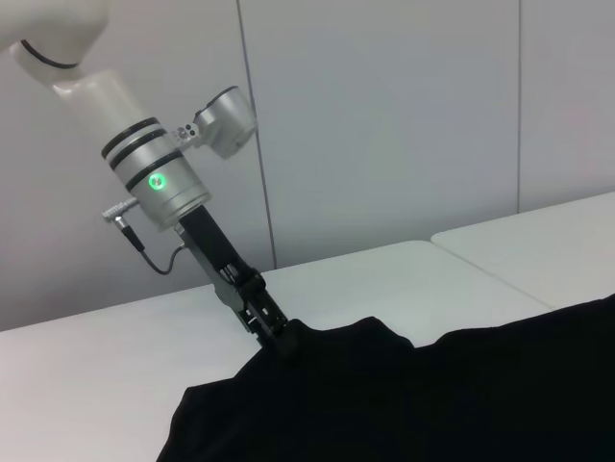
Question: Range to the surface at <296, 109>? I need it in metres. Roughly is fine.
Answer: Somewhere near 0.79m.

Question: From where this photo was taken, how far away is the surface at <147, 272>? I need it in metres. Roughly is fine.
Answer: That's 0.81m.

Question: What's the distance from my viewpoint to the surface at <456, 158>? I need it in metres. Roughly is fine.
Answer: That's 0.87m.

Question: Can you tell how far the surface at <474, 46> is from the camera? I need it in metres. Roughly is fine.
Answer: Looks like 0.82m.

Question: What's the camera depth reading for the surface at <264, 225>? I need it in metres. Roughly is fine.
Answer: 0.83m, roughly.

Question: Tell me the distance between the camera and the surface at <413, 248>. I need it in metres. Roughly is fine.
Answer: I'd estimate 0.80m.

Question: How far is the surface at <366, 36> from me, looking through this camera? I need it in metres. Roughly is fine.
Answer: 0.78m.

